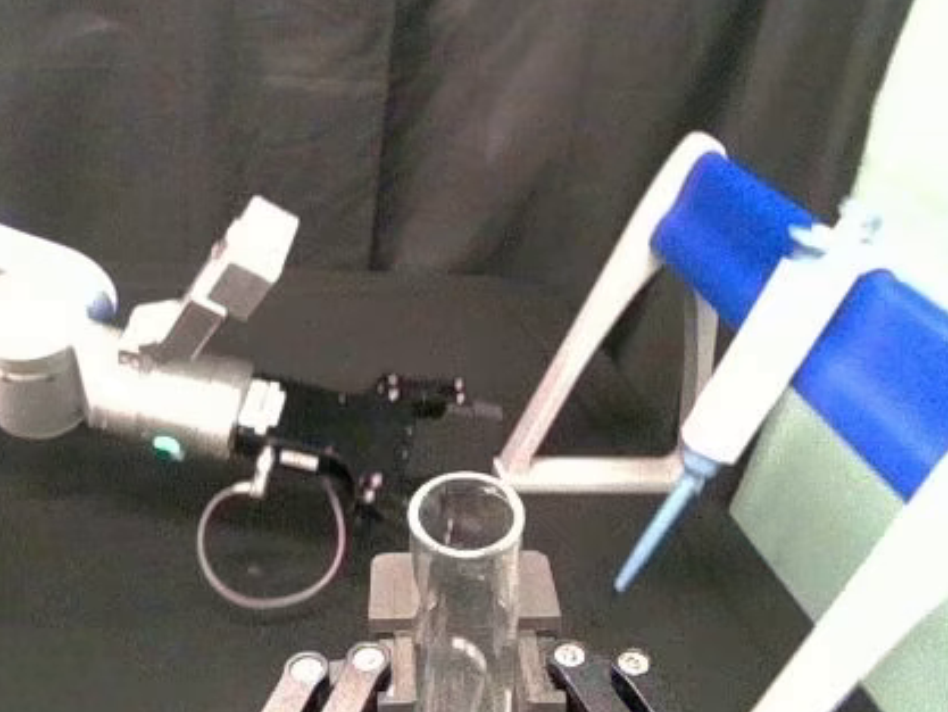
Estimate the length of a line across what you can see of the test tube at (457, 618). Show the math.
True size ≈ 1.8 cm
Edge pixels: (417, 618), (517, 618)
Size in pixels = 517 − 417 = 100 px
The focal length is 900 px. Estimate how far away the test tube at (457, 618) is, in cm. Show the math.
Distance = focal length × true size / size in pixels = 900 × 1.8 / 100 = 16.2 cm
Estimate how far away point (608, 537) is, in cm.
63.2
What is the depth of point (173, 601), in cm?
52.3
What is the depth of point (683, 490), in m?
0.460
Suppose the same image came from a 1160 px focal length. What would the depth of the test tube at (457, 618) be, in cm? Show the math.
Distance = focal length × true size / size in pixels = 1160 × 1.8 / 100 = 20.9 cm
